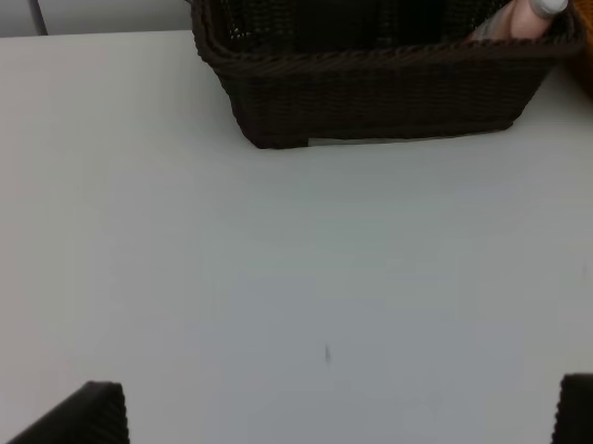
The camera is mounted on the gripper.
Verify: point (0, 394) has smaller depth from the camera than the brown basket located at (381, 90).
yes
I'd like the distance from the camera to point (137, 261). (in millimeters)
Roughly 462 millimeters from the viewpoint.
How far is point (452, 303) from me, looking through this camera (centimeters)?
Roughly 44.4 centimeters from the viewpoint.
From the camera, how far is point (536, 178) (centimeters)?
The camera is 52.6 centimeters from point (536, 178).
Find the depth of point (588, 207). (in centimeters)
Roughly 50.6 centimeters from the viewpoint.
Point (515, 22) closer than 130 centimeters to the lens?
yes
